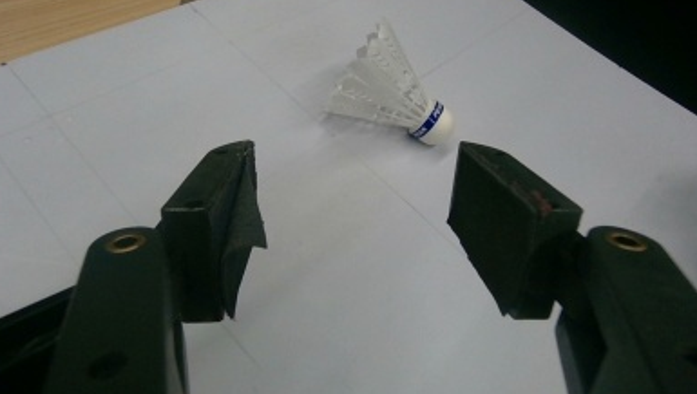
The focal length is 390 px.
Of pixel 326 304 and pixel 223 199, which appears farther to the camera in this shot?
pixel 326 304

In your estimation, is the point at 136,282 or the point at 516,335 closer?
the point at 136,282

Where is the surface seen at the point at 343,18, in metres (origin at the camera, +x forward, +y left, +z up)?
(0.314, 0.005, 0.143)

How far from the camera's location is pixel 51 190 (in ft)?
0.611

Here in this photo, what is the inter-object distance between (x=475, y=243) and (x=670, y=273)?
4.1 cm

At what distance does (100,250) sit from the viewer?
0.072 meters

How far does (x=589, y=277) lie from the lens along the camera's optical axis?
0.074m

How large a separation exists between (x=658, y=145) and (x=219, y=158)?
1.157ft

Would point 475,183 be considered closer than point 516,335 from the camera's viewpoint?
Yes

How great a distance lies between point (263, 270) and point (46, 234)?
0.331 feet

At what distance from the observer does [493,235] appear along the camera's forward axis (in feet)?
0.309

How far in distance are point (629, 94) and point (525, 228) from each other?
13.66 inches

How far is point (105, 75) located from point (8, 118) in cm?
5.5

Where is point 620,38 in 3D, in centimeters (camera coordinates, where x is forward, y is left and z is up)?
(41.9, -28.5, 16.6)

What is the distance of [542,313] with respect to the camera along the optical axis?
0.087m

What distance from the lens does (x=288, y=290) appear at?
0.618ft

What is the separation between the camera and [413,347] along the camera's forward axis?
0.617 ft

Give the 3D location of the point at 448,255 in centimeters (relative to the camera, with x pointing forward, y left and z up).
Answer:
(22.0, -5.5, -3.3)

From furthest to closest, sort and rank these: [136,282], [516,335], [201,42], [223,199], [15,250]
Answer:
[201,42]
[516,335]
[15,250]
[223,199]
[136,282]

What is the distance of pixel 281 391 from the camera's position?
0.165 m

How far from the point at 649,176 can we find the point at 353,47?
238mm

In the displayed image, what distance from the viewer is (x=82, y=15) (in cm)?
27.6

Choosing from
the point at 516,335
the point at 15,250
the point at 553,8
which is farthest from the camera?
the point at 553,8
